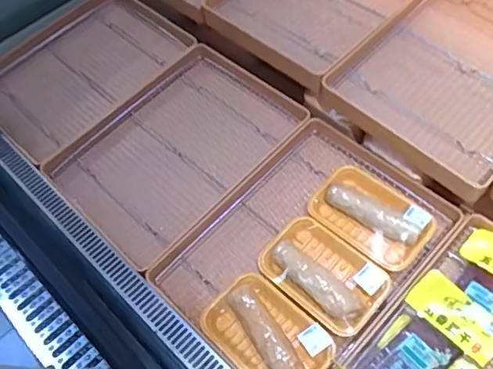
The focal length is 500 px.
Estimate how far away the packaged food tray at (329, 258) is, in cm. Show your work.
Endpoints: (277, 234), (373, 314)
Real size ≈ 18.3 cm
Apparent size = √((373 − 277)² + (314 − 234)²) = 125 px
Distance = focal length × real size / apparent size = 500 × 18.3 / 125 = 73.2 cm
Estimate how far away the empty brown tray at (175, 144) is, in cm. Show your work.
Endpoints: (89, 221), (249, 73)
Real size ≈ 39.5 cm
Apparent size = √((249 − 89)² + (221 − 73)²) = 218 px
Distance = focal length × real size / apparent size = 500 × 39.5 / 218 = 90.6 cm
